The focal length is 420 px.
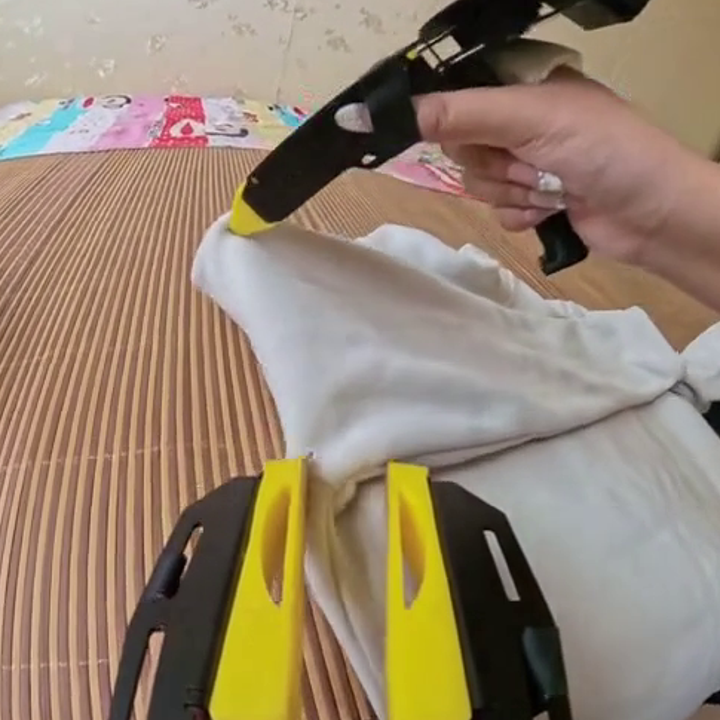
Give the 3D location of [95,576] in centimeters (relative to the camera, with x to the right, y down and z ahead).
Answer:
(-11.5, 8.6, 14.1)

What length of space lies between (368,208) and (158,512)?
1.854ft

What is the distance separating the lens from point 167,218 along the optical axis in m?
0.45

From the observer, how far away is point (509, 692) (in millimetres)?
53

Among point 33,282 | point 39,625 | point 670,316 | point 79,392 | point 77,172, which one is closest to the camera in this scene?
point 39,625

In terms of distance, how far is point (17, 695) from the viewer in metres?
0.09

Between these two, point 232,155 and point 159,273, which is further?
point 232,155

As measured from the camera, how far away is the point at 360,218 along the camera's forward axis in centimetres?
58.8

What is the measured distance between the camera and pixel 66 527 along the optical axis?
0.508ft

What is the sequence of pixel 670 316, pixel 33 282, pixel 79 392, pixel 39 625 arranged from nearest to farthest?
pixel 39 625
pixel 79 392
pixel 33 282
pixel 670 316

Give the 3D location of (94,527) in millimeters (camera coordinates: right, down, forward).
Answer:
(-124, 70, 159)

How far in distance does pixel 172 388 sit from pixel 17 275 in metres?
0.24

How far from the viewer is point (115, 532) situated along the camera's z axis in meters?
0.16

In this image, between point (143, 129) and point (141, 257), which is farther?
point (143, 129)

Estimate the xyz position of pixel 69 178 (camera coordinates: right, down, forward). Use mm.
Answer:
(-426, -302, 532)

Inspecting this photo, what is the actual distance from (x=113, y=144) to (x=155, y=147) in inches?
3.73

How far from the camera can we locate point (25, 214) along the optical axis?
42.2 cm

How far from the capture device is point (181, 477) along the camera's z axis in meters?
0.19

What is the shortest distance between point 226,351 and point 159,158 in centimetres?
57.1

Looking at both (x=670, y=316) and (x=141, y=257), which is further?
(x=670, y=316)

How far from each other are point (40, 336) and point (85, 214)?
0.26 metres

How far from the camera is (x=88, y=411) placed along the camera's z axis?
21.4 cm

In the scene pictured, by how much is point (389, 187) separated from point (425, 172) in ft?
1.12
